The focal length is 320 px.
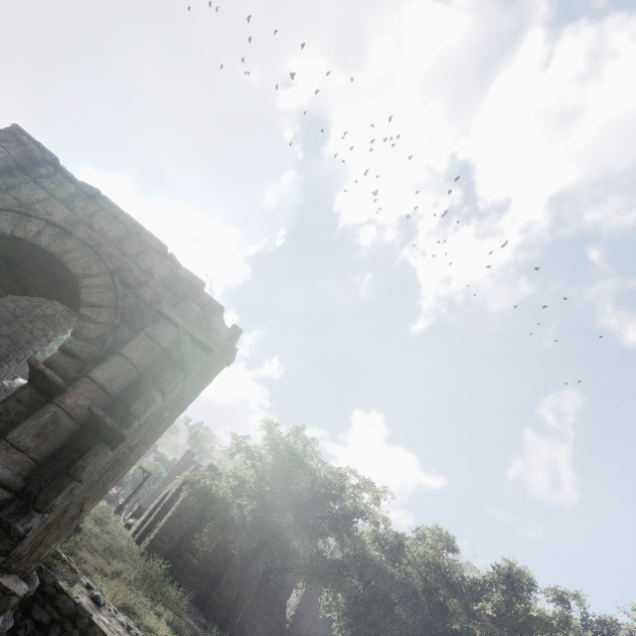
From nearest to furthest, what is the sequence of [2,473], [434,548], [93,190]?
1. [2,473]
2. [93,190]
3. [434,548]

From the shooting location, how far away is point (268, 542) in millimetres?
13805

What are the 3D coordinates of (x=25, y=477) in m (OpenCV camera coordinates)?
(-4.70, 2.56, 5.11)

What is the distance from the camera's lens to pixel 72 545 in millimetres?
9156

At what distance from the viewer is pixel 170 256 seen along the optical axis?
8.31 metres

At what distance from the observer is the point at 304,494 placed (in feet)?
44.5

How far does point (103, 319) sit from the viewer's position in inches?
265

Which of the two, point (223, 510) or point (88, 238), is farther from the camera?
point (223, 510)

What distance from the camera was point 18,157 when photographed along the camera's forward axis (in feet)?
24.6

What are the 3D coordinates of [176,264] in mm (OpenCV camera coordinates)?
(-3684, -1383, 8273)

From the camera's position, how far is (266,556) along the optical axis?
14117 mm

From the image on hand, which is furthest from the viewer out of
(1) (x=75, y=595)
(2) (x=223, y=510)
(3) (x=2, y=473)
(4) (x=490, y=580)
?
(2) (x=223, y=510)

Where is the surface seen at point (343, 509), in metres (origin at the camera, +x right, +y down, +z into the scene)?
(1.11, 8.37, 13.91)

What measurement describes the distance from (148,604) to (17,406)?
8.93m

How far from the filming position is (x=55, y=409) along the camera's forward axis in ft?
17.8

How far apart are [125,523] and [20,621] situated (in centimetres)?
3038

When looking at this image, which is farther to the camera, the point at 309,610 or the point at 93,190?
the point at 309,610

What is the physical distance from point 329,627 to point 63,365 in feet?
102

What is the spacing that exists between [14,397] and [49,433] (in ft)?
3.39

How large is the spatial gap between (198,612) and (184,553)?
9.70ft

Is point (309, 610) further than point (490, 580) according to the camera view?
Yes

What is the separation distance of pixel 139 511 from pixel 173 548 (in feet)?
63.3

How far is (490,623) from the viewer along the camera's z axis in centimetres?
932
